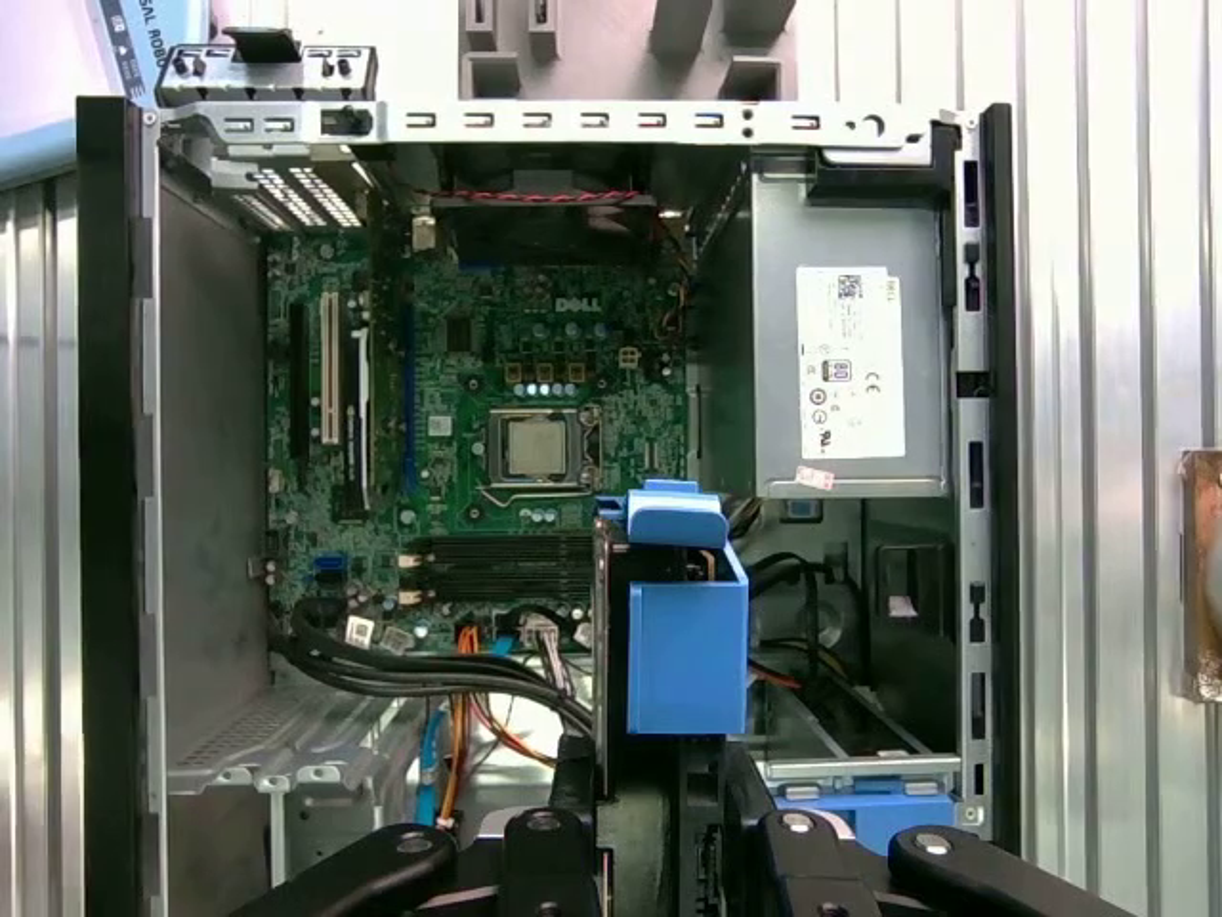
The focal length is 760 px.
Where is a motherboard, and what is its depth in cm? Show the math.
Location: (455, 405)
Endpoints: (267, 440), (686, 445)
Span in the image = √((686 − 267)² + (445 − 440)²) = 419 px
Physical span ≈ 24.2 cm
Distance from the camera = focal length × physical span ÷ span in the image = 760 × 24.2 ÷ 419 = 43.9 cm
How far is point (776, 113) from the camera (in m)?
0.288
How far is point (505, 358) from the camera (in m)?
0.439
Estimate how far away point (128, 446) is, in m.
0.279
